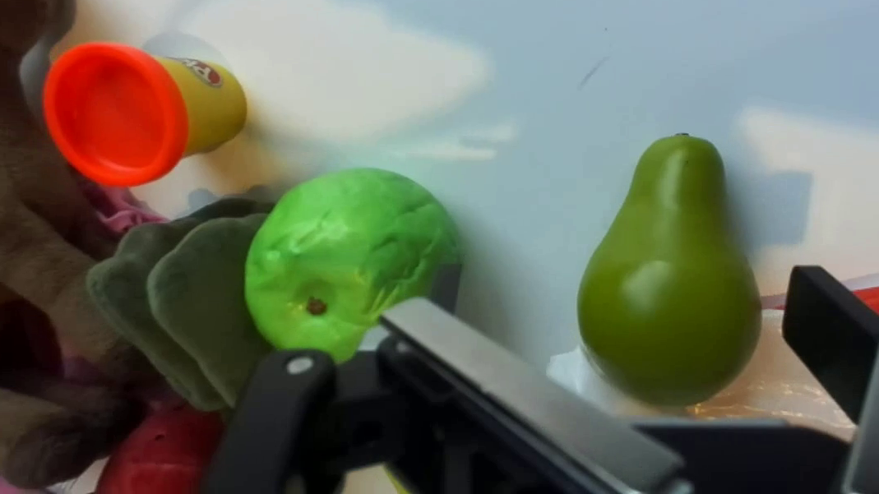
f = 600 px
how far apart the orange lid at [120, 114] and the brown plush toy at [22, 214] Answer: 5.9 centimeters
Is the orange lid more than 8 centimeters wide, edge to edge? (yes/no) Answer: No
depth from camera for the orange lid Answer: 22.0 centimeters
The green pear or the brown plush toy, which one's closer? Answer: The green pear
